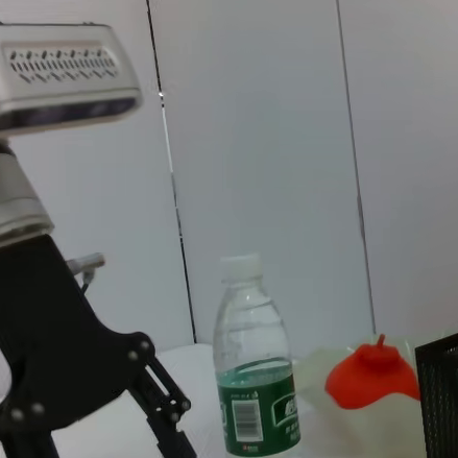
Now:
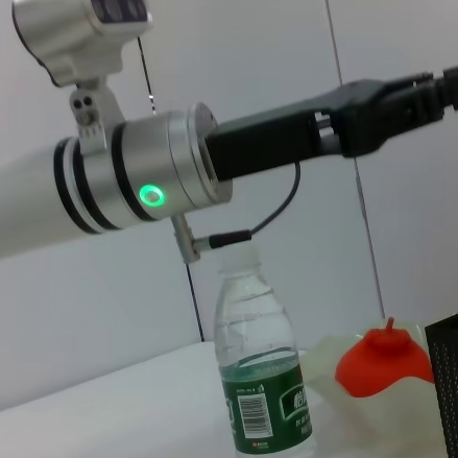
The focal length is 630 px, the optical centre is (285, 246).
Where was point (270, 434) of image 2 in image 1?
[261, 439]
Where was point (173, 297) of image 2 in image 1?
[170, 298]
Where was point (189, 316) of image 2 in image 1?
[184, 318]
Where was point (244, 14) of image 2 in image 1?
[259, 29]
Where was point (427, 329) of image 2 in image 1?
[416, 349]
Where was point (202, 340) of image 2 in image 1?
[196, 339]
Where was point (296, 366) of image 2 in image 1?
[289, 376]
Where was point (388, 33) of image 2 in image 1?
[397, 61]
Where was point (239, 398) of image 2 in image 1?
[233, 402]
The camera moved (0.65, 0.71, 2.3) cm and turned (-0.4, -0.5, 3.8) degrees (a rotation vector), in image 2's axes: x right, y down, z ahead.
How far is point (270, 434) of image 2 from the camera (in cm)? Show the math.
In image 1: (261, 439)
Lens distortion: small
Without the rotation = (261, 439) rotated by (0.4, 0.5, -3.8) degrees = (279, 435)
Shift in x = 279 − 270 = 9 px, too small to triangulate
Estimated depth ≈ 44.5 cm
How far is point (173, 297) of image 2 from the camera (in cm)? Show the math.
In image 1: (170, 298)
Lens distortion: small
Without the rotation = (170, 298) rotated by (0.4, 0.5, -3.8) degrees = (179, 301)
Shift in x = 179 − 173 = 6 px, too small to triangulate
Estimated depth ≈ 99.2 cm
